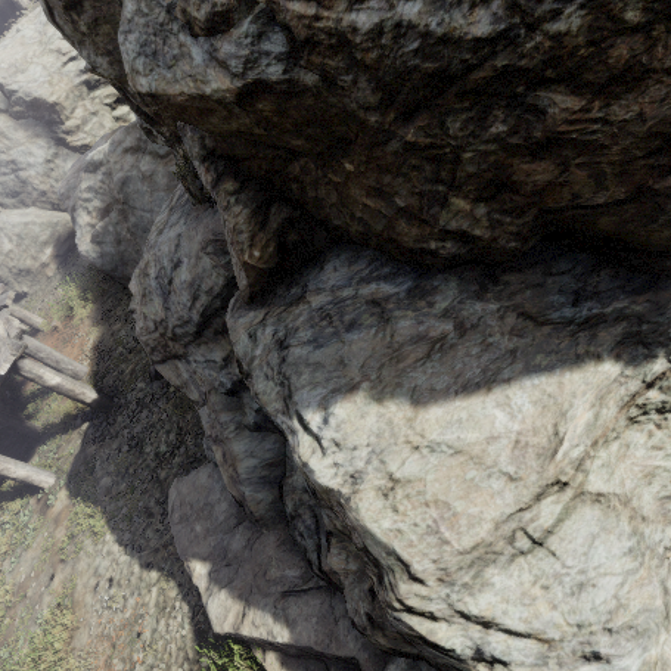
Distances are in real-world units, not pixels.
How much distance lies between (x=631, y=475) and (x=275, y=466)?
428 centimetres

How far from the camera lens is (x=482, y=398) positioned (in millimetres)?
3287

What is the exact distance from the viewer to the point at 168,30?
312 cm

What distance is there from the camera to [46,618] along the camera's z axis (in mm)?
8606

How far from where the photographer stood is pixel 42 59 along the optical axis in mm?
18444

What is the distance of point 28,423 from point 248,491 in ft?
31.8

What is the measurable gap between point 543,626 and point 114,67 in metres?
5.30

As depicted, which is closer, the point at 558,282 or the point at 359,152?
the point at 359,152

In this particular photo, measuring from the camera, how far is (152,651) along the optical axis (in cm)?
708

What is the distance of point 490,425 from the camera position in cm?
321

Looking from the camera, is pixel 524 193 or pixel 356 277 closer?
pixel 524 193

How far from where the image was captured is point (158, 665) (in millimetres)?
6872

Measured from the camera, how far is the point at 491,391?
329cm

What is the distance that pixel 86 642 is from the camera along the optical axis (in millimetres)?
8007

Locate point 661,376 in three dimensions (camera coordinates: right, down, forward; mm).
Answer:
(2277, 294, 3167)

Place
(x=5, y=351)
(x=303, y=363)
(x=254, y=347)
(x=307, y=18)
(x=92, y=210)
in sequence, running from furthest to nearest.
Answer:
(x=92, y=210) > (x=5, y=351) > (x=254, y=347) > (x=303, y=363) > (x=307, y=18)

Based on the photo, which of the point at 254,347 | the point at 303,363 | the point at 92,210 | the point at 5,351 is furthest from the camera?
the point at 92,210

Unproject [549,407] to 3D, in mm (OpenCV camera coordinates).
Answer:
(1485, 507, 3167)

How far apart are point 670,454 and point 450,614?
191 cm

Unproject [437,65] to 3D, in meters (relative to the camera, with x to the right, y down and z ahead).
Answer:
(0.50, -1.29, 2.37)

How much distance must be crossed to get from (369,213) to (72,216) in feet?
45.9

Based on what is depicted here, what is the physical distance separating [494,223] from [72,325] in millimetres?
15597

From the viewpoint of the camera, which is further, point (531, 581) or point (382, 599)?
point (382, 599)
